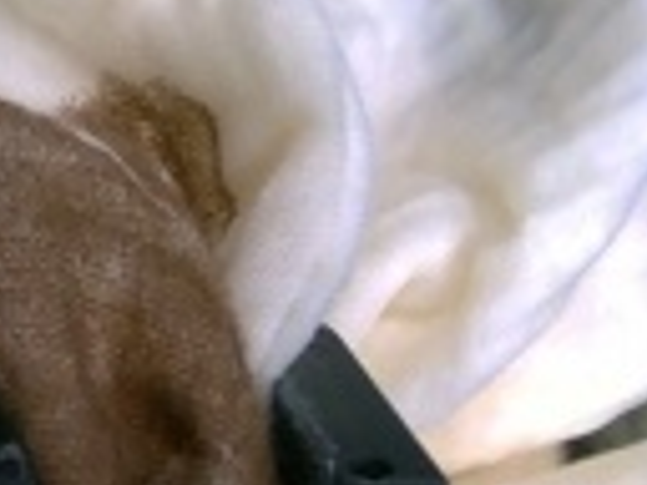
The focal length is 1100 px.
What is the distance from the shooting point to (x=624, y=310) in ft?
0.453

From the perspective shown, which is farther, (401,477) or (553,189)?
(553,189)

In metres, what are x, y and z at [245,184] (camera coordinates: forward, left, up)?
(0.096, 0.007, 0.005)

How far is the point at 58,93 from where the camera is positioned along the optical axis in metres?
0.095

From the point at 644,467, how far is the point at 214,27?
7.5 cm

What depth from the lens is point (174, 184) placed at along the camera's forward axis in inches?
3.76

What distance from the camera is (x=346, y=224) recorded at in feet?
0.318

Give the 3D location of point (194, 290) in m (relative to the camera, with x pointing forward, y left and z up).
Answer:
(0.087, 0.010, -0.004)

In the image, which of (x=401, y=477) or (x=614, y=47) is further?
(x=614, y=47)

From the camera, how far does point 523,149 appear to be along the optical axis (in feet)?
0.422

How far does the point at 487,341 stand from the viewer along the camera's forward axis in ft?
0.390

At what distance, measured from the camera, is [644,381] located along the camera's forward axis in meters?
0.141

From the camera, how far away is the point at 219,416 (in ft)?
0.269

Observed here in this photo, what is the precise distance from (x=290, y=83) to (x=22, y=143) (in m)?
0.024

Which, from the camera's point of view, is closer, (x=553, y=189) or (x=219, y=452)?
(x=219, y=452)

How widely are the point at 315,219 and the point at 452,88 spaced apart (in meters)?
0.048

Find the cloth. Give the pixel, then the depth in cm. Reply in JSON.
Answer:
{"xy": [108, 401], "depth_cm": 8.2}

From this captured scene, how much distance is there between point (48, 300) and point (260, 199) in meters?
0.021
